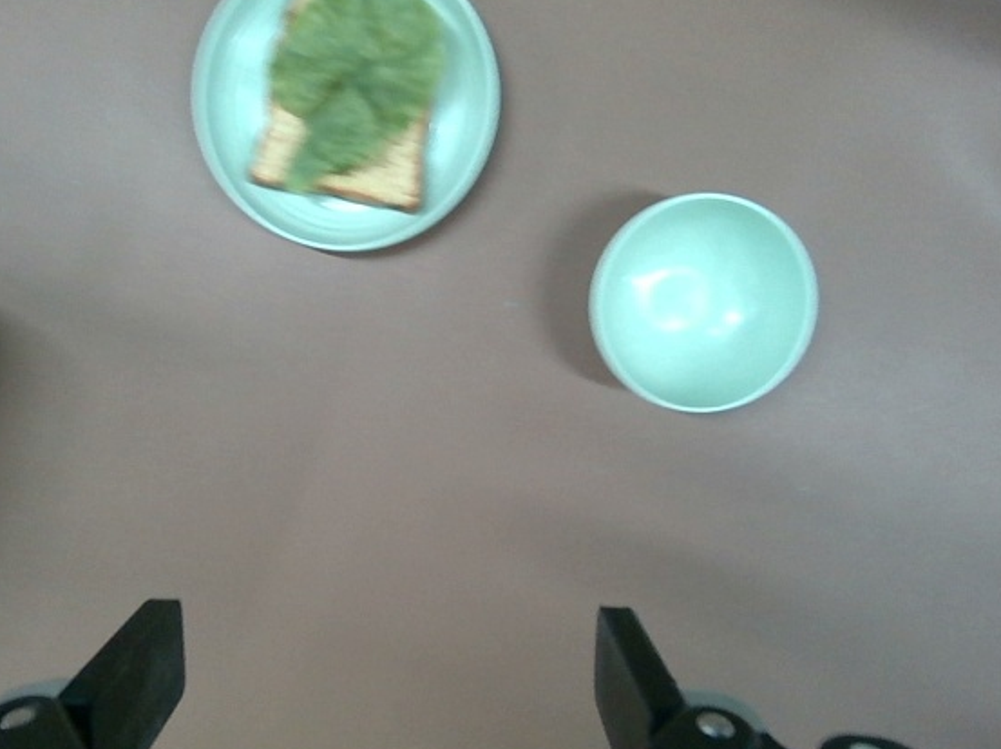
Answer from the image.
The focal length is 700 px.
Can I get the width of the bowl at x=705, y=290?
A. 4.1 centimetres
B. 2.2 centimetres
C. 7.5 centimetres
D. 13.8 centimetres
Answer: D
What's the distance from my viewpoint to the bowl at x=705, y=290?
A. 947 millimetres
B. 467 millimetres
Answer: B
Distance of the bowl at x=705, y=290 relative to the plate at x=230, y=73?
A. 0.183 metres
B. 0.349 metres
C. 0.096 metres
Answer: B
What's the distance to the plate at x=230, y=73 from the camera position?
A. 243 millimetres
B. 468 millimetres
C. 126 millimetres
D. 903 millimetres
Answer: B
